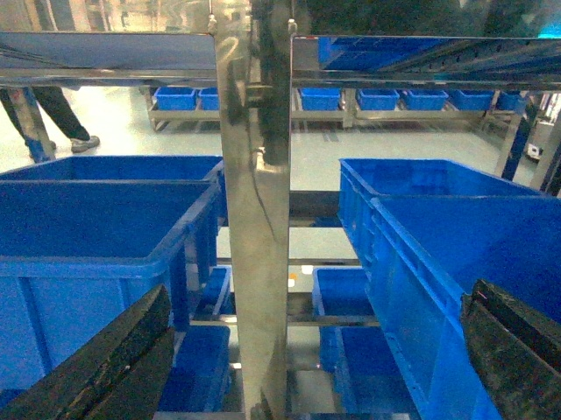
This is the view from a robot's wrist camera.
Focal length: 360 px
> please estimate depth for pixel (273, 344)
Answer in a sentence.
The estimated depth of pixel (273, 344) from the camera is 10.8 in.
> please estimate depth for pixel (136, 356)
Answer in a sentence.
The estimated depth of pixel (136, 356) from the camera is 3.3 in.
> please estimate depth for pixel (81, 294)
Answer in a sentence.
The estimated depth of pixel (81, 294) from the camera is 14.1 in.
> please estimate depth for pixel (213, 229)
Answer in a sentence.
The estimated depth of pixel (213, 229) from the camera is 26.0 in.
> please estimate depth for pixel (54, 278)
Answer in a sentence.
The estimated depth of pixel (54, 278) from the camera is 13.8 in.
> please estimate depth for pixel (57, 353)
Answer in a sentence.
The estimated depth of pixel (57, 353) from the camera is 15.3 in.
> What's the camera's distance to pixel (36, 345)? Tell me briefly.
By my estimate, pixel (36, 345) is 14.7 in from the camera.
> How far off is pixel (54, 278) from pixel (213, 229)? Tell me briefly.
Going straight from pixel (213, 229) to pixel (54, 278) covers 12.8 in.
